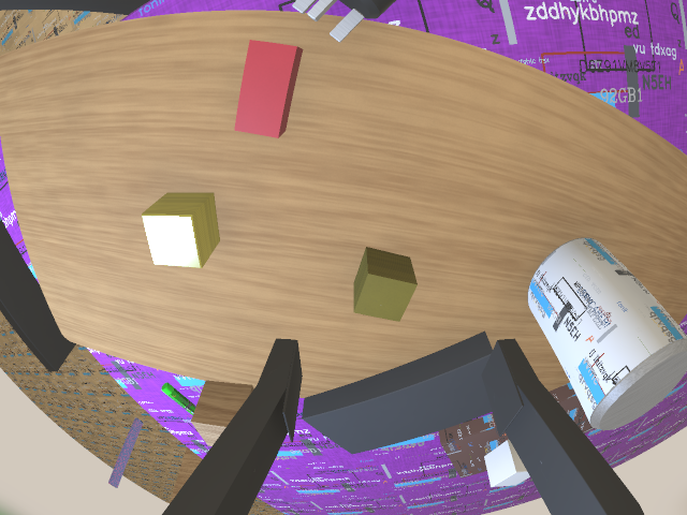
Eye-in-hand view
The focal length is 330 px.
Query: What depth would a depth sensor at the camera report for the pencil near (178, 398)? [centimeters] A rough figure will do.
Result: 28 centimeters
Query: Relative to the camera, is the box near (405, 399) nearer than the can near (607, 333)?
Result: no
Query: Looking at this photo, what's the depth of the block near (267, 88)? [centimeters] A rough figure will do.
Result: 13 centimeters
